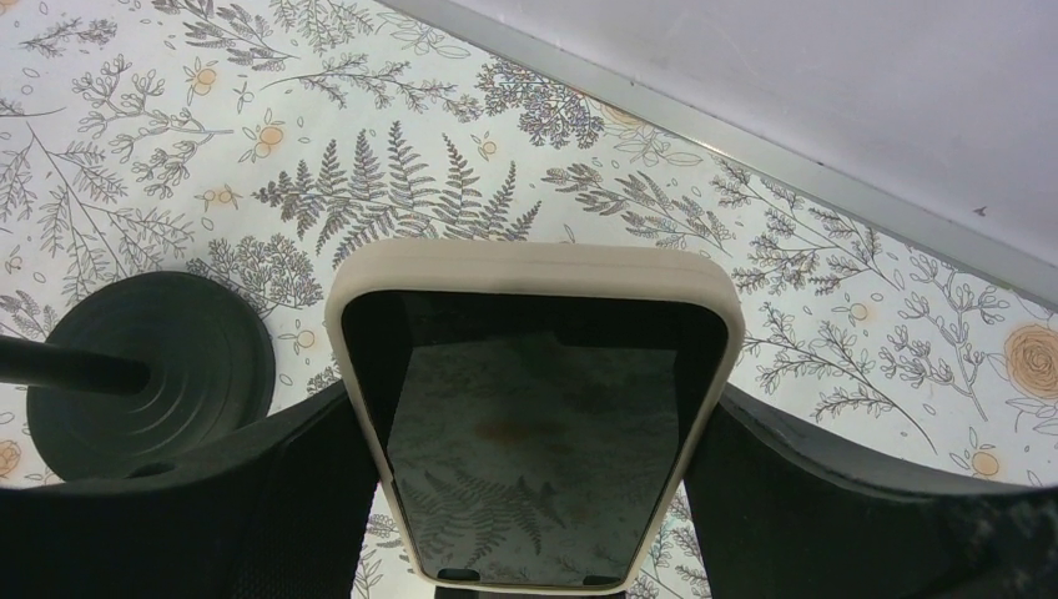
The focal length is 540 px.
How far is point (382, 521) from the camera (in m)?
0.257
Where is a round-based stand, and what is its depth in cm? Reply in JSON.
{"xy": [164, 318], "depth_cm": 26.0}
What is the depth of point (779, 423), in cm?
9.6
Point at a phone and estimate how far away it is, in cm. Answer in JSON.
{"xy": [534, 355], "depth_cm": 9.5}
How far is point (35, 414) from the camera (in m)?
0.255
